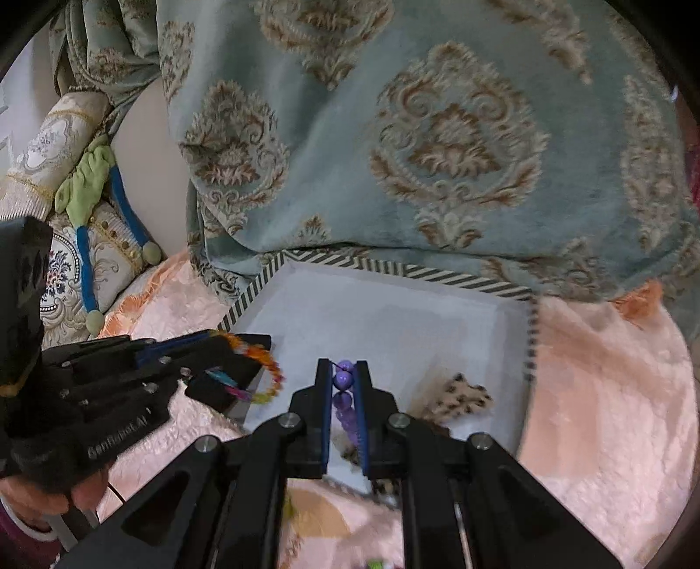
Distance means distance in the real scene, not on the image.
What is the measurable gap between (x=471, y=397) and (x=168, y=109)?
54.7cm

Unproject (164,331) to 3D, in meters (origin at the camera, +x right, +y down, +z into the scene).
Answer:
(-0.302, 0.057, 0.392)

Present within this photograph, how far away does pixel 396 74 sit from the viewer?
0.740 feet

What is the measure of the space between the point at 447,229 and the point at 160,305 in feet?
1.640

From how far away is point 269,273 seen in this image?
1.178 ft

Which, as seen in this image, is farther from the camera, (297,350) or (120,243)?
(120,243)

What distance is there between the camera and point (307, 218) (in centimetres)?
33.9

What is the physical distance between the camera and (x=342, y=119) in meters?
0.280

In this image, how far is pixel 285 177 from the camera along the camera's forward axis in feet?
1.155

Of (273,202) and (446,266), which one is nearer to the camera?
(446,266)

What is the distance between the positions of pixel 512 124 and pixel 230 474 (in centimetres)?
34.9

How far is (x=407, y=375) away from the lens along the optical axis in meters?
0.237

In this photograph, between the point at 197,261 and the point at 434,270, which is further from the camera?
the point at 197,261

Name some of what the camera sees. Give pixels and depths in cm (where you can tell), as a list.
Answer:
- leopard-print bow (464,394): 18.8 cm
- purple bead bracelet (342,380)

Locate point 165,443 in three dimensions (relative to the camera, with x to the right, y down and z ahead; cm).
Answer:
(-20.1, 16.8, 23.0)

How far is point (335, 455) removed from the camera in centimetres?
20.4

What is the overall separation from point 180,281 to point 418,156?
1.630 ft

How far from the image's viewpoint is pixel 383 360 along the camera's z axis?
0.837 ft
